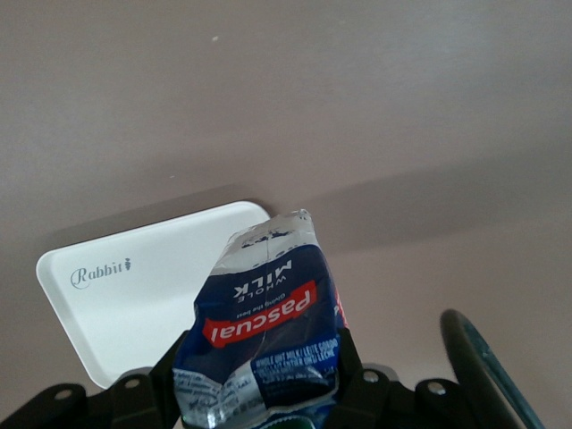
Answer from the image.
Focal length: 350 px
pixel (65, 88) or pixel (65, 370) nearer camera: Pixel (65, 88)
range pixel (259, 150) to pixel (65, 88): 8.8in
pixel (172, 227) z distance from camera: 16.7in
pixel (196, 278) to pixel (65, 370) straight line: 10.0in
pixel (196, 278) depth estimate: 17.4in
